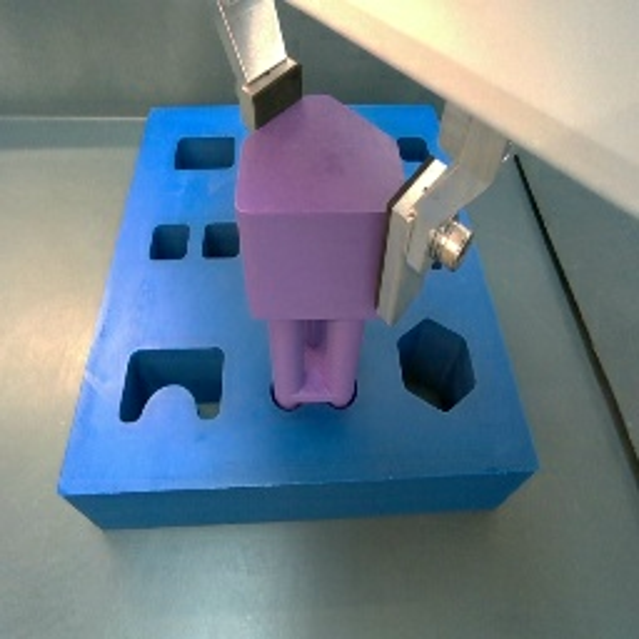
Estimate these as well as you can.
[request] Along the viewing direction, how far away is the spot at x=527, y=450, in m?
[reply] ~0.194 m
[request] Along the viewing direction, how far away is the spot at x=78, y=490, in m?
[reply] ~0.178 m
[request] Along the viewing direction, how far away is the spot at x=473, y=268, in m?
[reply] ~0.246 m
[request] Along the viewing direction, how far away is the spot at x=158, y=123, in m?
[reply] ~0.299 m
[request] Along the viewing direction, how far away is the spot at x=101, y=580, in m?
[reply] ~0.205 m
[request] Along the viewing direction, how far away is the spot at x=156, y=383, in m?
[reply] ~0.231 m
